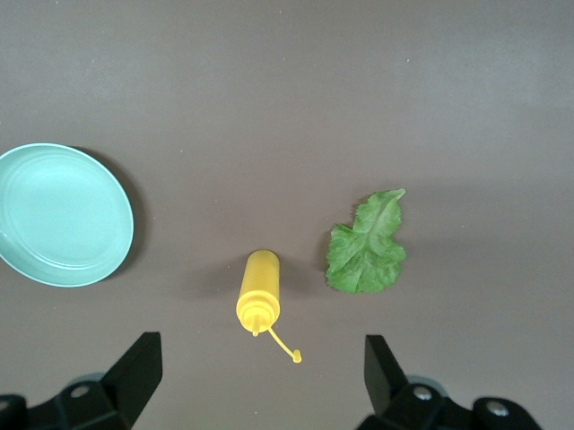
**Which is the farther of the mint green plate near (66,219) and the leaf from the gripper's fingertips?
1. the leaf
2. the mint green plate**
2

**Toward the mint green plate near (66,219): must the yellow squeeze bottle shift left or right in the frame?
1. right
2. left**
2

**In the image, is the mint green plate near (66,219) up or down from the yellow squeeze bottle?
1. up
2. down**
1

